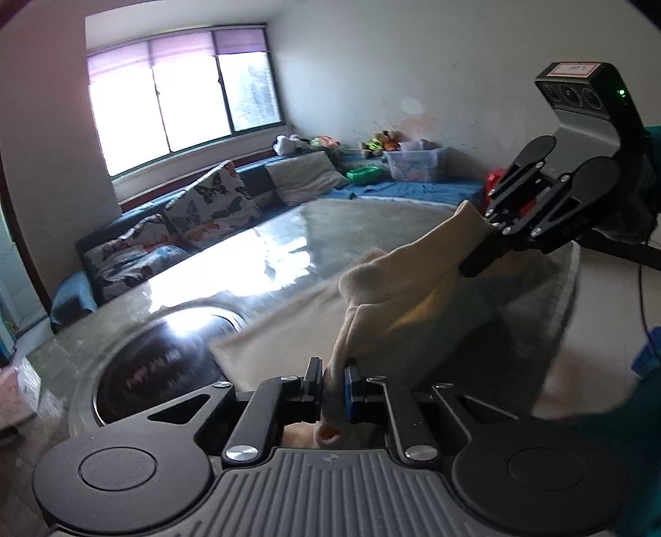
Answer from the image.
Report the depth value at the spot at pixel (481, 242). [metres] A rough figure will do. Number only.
0.2

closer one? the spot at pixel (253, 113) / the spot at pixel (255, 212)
spot at pixel (255, 212)

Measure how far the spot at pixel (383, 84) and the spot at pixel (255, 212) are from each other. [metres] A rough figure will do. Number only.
1.5

